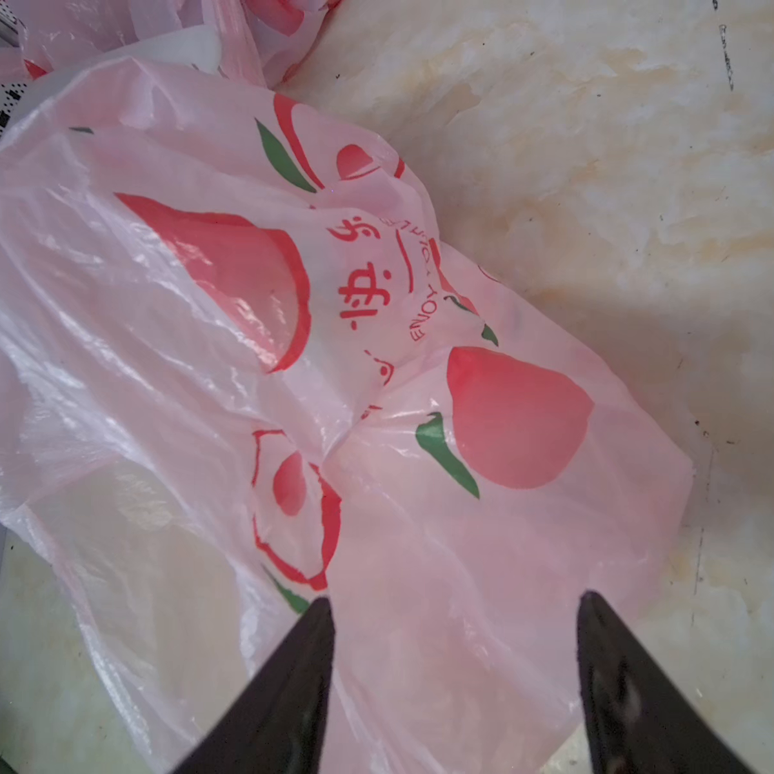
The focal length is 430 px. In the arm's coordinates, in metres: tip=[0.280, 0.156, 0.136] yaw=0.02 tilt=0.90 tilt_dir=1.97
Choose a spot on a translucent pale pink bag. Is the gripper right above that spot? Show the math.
Translucent pale pink bag: pixel (293, 348)
Going straight down, the gripper lands at: (562, 591)
Offset right in the image ≈ -0.043 m
Offset up in the image ≈ 0.066 m
Image right, in the arm's axes = (cos(yaw), sin(yaw)) = (cos(0.02), sin(0.02)) = (1.000, 0.020)
Image up, in the arm's axes = (-sin(yaw), cos(yaw)) = (-0.020, 1.000)
Move = offset right · image right + offset up · image up = -0.043 · (1.000, 0.020) + 0.066 · (-0.020, 1.000) = (-0.044, 0.065) m
New position = tip + move = (0.280, 0.156) + (-0.044, 0.065) = (0.236, 0.221) m
Length of the move = √((-0.044)² + 0.065²) = 0.078 m
Lined up (within 0.02 m)? 0.078 ≥ 0.02, so no
